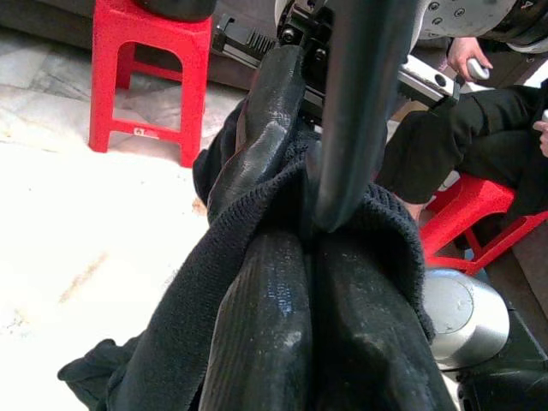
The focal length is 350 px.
In this photo, of point <130, 217> and point <373, 254>, the one closer to the camera is point <373, 254>.
